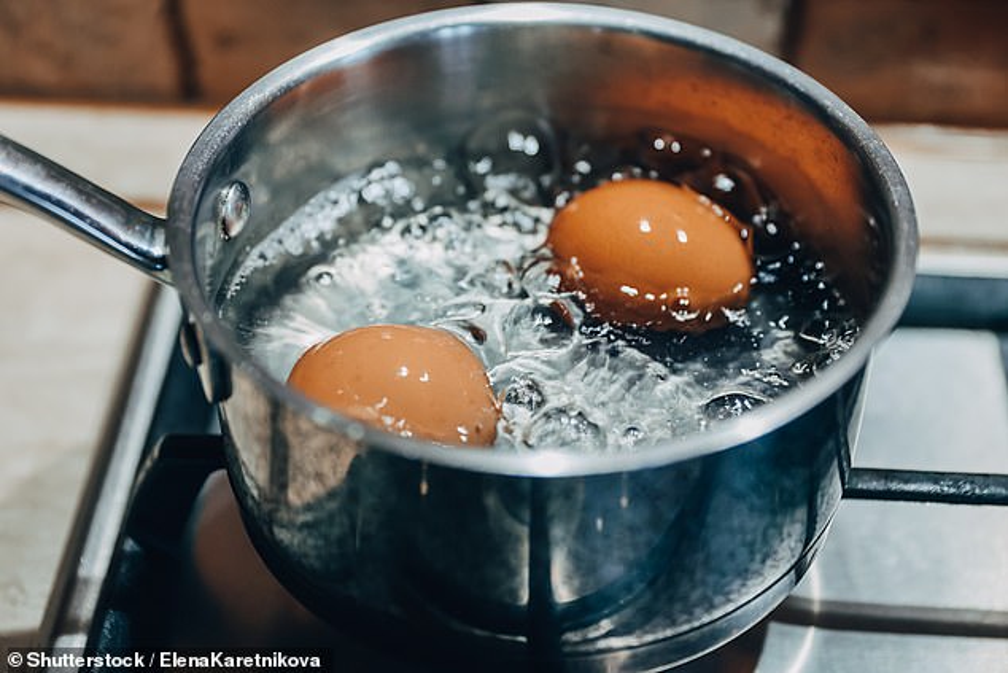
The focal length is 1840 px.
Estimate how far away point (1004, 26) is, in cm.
66.5
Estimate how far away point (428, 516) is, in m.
0.43
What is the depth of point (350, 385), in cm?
47.1
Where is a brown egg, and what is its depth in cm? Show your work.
Location: (403, 382)
Edges: (301, 357), (496, 406)
Apparent span = √((496 − 301)² + (406 − 357)²) = 201 px
Actual span ≈ 5.2 cm
Depth = focal length × actual span / apparent span = 1840 × 5.2 / 201 = 47.6 cm
